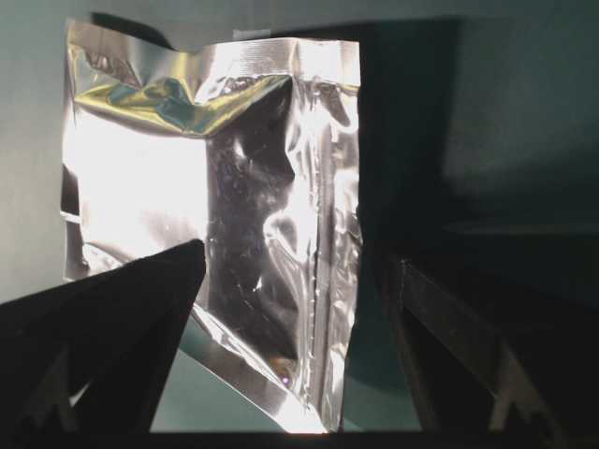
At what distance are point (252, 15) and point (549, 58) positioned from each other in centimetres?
9.2

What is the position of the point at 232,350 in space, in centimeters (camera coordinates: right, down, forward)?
(-2.2, 4.1, 21.5)

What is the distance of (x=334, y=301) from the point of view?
0.172 metres

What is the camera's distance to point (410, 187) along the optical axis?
6.06 inches

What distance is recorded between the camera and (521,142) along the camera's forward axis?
131 millimetres

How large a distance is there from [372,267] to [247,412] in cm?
9.5

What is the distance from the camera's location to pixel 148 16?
220 millimetres

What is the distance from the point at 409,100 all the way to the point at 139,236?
12.4 centimetres

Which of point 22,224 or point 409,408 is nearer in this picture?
point 409,408

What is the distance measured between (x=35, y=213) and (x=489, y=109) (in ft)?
0.906

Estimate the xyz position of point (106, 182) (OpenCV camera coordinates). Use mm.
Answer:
(-75, -20, 240)

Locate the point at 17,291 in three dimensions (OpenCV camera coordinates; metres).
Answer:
(-0.177, 0.037, 0.386)

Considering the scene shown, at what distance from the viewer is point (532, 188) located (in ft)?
0.431

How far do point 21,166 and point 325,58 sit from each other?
0.797 feet

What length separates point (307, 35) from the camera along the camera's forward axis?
168 mm

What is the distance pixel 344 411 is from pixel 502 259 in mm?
77

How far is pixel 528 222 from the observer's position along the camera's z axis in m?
0.134

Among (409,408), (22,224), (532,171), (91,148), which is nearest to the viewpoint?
(532,171)

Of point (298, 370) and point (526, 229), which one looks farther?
point (298, 370)

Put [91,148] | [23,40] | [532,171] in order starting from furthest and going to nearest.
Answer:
[23,40], [91,148], [532,171]

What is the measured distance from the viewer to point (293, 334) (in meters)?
0.187

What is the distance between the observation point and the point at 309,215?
16.9cm

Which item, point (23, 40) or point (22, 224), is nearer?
point (23, 40)
